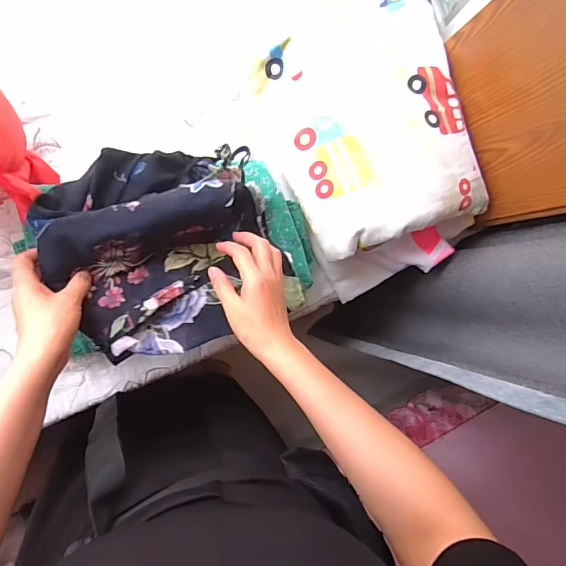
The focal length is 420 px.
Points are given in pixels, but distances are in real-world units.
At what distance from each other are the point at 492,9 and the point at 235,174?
396 millimetres

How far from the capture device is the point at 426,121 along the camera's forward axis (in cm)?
59.7

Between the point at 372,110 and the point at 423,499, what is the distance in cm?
47.5

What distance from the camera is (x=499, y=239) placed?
27.74 inches

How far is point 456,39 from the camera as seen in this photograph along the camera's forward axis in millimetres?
608

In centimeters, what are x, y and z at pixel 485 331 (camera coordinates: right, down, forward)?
(31.1, 7.3, 65.6)

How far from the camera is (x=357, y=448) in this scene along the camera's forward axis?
395 millimetres

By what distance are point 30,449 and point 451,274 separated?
61.2 centimetres

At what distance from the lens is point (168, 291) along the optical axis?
1.571ft

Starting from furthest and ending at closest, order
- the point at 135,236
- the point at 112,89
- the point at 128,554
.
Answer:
the point at 112,89 → the point at 135,236 → the point at 128,554

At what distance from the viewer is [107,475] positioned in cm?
36.9

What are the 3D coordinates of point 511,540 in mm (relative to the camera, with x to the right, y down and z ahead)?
(720, 808, 1374)

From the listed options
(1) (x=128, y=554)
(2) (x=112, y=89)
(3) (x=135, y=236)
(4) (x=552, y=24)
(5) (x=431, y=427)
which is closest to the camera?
(1) (x=128, y=554)

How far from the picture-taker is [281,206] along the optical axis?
581 mm

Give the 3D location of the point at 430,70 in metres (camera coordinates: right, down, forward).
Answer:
(0.219, -0.318, 0.621)

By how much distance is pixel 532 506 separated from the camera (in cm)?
134.0

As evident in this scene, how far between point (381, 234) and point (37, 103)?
512 millimetres

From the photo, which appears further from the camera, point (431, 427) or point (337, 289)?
point (431, 427)

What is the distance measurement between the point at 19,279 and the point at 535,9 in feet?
2.12

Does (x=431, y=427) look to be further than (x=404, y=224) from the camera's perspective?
Yes

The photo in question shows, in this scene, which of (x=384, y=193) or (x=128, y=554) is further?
(x=384, y=193)

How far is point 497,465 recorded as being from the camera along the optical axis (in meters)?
1.39

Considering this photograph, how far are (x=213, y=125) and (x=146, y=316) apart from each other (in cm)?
31.7
